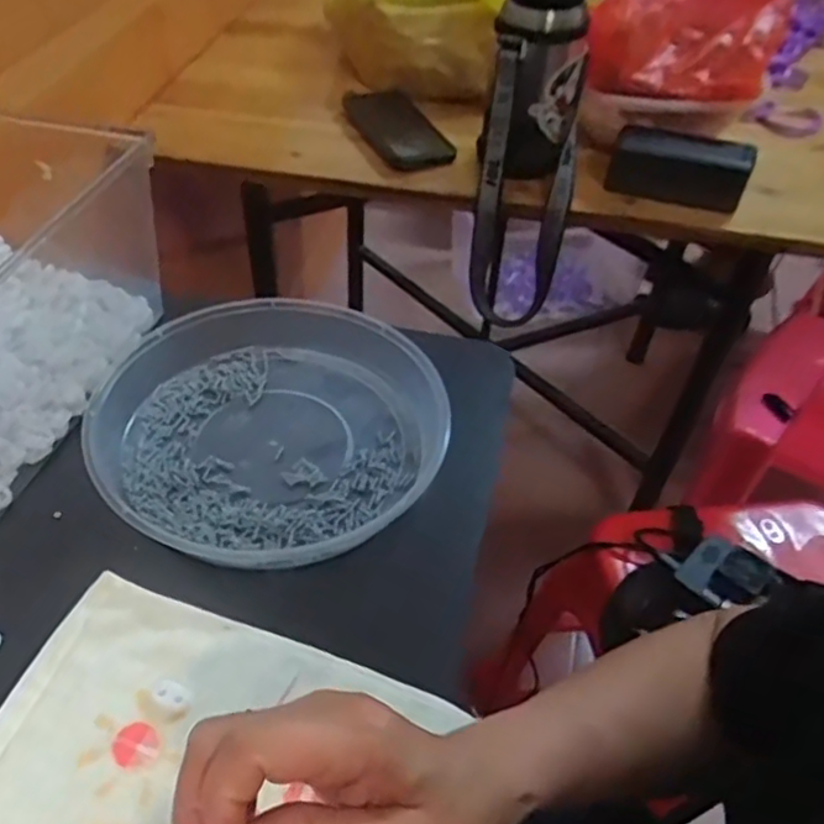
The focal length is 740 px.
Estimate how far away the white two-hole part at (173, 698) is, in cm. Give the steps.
Opposite edges: (152, 696), (190, 696)
Actual size ≈ 2.0 cm
Size in the image = 190 - 152 = 38 px
Depth = focal length · actual size / size in the image = 740 · 2.0 / 38 = 38.9 cm
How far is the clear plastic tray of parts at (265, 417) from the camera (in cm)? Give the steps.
Opposite edges: (80, 433), (450, 433)
Actual size ≈ 25.0 cm
Size in the image = 450 - 80 = 370 px
Depth = focal length · actual size / size in the image = 740 · 25.0 / 370 = 50.0 cm
